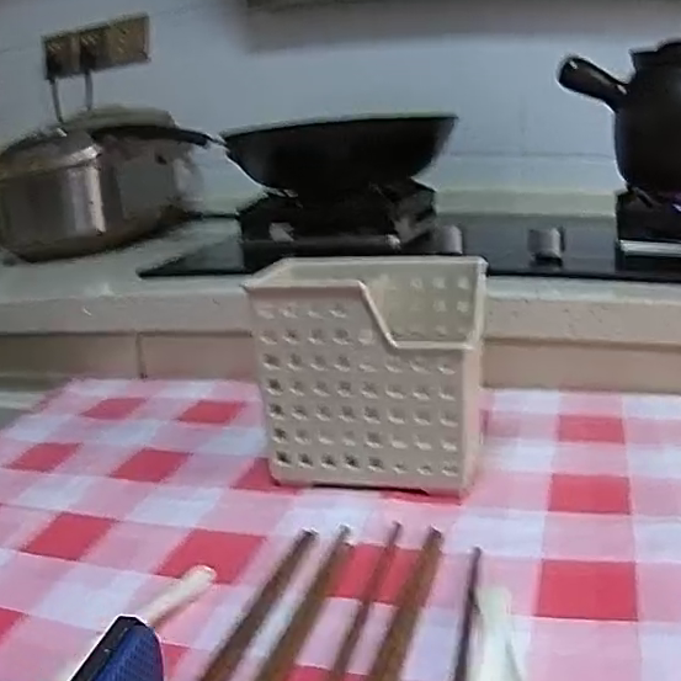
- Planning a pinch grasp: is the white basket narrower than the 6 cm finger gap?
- No
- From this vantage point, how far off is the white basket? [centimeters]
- As far as I can tell, the white basket is 48.1 cm from the camera.
